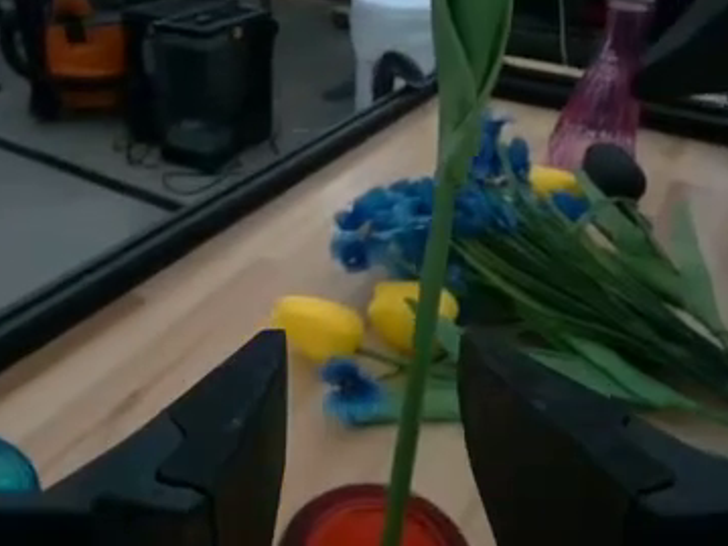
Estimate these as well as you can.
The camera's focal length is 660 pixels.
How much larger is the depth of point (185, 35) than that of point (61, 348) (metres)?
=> about 1.87 metres
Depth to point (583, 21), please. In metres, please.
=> about 2.84 metres
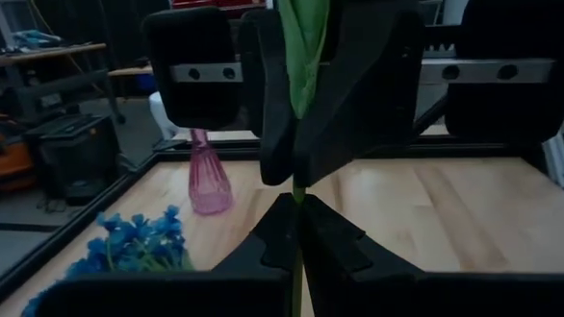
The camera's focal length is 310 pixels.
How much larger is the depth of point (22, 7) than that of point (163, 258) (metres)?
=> about 3.64 metres
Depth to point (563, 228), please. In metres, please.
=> about 0.40 metres
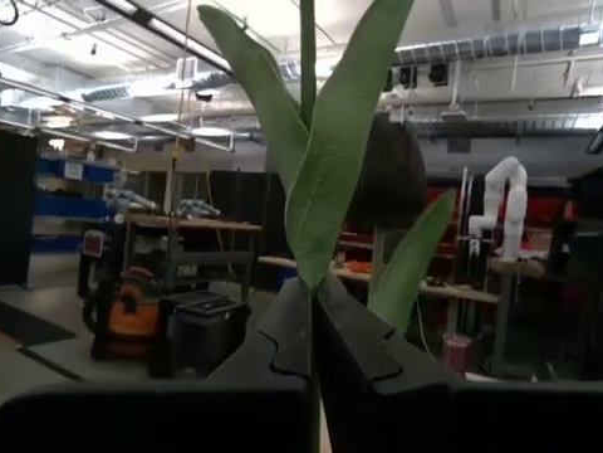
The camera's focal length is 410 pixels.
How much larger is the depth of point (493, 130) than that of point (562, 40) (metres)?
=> about 1.28 metres
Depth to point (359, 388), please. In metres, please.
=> about 0.07 metres
